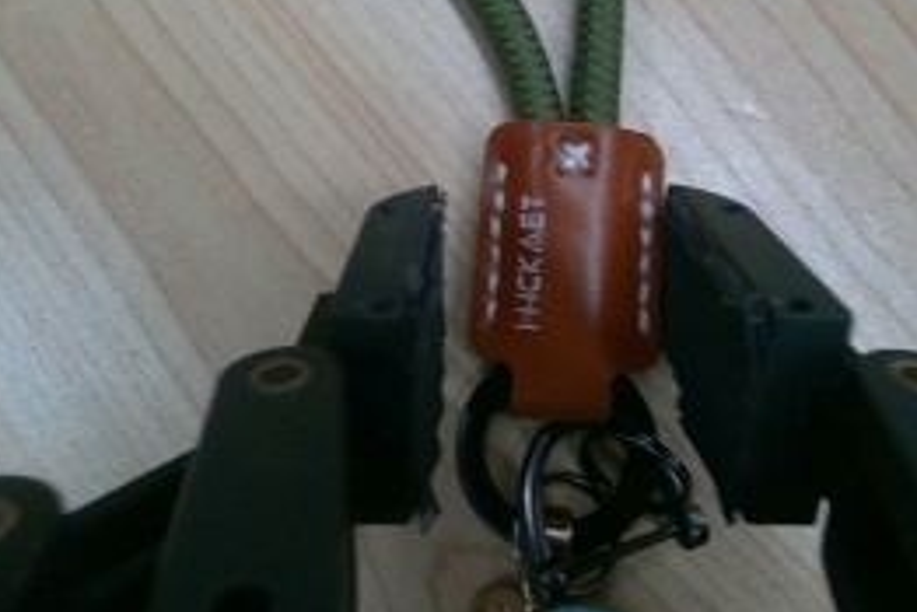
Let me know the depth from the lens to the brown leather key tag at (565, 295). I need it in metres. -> Roughly 0.096 metres
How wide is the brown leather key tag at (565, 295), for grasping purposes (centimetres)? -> Roughly 2.2 centimetres
